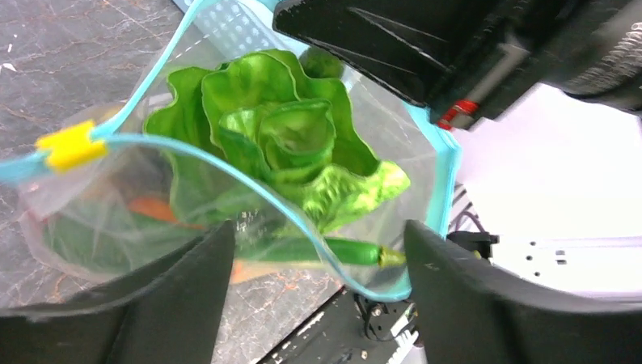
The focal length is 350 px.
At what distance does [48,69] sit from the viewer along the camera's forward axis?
30.4 centimetres

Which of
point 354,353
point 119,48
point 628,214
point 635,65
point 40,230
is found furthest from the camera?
point 628,214

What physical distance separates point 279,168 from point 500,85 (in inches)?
3.99

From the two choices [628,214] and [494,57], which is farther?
[628,214]

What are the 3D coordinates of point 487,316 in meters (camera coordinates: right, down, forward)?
(0.036, 0.029, 0.075)

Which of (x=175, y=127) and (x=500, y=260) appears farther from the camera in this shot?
(x=500, y=260)

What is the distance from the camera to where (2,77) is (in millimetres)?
281

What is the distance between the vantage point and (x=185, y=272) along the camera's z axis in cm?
9.6

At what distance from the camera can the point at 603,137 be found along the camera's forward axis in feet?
1.794

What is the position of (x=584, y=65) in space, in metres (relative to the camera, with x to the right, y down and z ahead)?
(0.095, -0.042, 0.125)

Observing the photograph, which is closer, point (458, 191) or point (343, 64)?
point (343, 64)

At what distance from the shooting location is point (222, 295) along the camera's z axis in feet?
0.428

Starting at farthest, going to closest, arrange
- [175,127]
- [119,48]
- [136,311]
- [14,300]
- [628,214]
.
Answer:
1. [628,214]
2. [119,48]
3. [14,300]
4. [175,127]
5. [136,311]

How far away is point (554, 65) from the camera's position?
0.117 m

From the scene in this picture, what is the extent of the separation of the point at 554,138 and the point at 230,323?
0.588m

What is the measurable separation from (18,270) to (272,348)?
0.748 feet

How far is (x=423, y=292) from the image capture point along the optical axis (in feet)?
0.400

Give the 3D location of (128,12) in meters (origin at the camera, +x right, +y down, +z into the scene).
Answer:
(-0.201, -0.177, 0.366)

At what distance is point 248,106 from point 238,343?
0.827 feet

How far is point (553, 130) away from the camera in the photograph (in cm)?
58.8

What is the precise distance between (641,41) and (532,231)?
0.651 meters

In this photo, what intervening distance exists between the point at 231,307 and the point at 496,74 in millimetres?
312

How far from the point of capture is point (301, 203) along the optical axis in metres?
0.167
